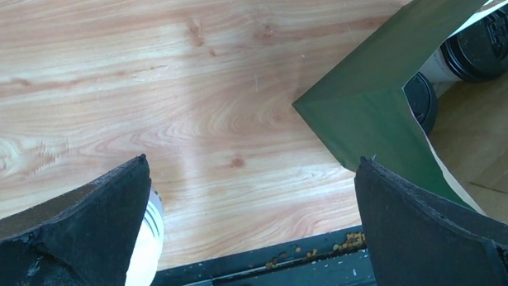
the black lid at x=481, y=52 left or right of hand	Right.
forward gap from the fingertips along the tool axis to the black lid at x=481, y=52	7 inches.
